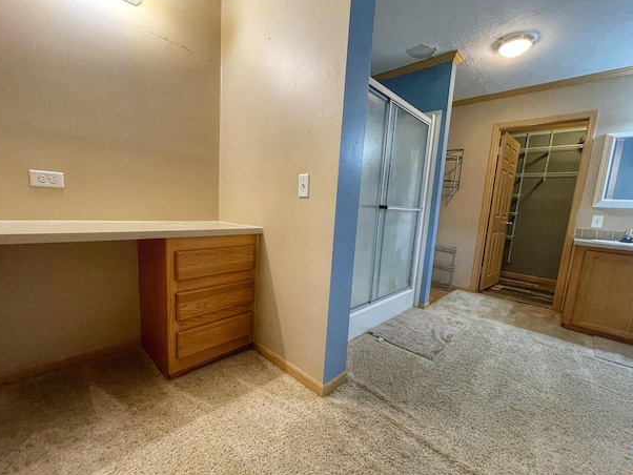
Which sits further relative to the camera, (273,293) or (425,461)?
(273,293)

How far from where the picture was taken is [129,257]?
1715 mm

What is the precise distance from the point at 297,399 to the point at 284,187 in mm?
1145

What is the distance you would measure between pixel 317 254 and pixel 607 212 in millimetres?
3100

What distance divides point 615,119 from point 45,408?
474 cm

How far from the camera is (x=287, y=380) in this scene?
1490mm

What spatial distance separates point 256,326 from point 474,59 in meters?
3.08

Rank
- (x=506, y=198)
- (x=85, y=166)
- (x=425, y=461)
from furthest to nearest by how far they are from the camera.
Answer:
(x=506, y=198), (x=85, y=166), (x=425, y=461)

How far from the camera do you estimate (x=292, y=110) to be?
4.78 ft

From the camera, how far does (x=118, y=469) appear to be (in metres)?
0.96

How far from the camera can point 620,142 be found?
2467 millimetres

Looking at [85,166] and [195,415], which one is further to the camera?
[85,166]

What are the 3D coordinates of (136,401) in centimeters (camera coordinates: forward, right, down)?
(128, -88, 80)

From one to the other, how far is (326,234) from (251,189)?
70 centimetres

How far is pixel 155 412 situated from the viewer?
1224 mm

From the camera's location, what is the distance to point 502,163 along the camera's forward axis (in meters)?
3.21

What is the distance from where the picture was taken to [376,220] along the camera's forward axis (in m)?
2.14

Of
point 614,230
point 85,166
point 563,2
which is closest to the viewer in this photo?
point 85,166

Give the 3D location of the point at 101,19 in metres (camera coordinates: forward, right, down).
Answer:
(1.46, -1.15, -1.17)

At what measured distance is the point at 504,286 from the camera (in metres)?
3.76

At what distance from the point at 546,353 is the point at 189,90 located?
125 inches

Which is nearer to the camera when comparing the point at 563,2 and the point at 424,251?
the point at 563,2

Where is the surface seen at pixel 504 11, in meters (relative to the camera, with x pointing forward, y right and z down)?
(1.89, 1.35, -1.62)
